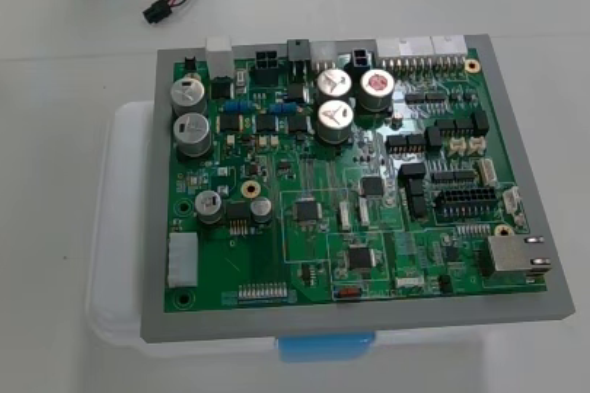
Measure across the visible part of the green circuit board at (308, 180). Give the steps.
Actual size ≈ 16.8 cm
Edge pixels: (170, 187), (512, 172)
Size in the image = √((512 - 170)² + (187 - 172)²) = 342 px
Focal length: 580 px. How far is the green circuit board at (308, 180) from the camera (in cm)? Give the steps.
Depth = focal length × actual size / size in the image = 580 × 16.8 / 342 = 28.5 cm
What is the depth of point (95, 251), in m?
0.301
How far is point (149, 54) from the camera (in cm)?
50.9
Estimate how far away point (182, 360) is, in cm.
38.1
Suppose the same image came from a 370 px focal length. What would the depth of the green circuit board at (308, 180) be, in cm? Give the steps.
Depth = focal length × actual size / size in the image = 370 × 16.8 / 342 = 18.2 cm
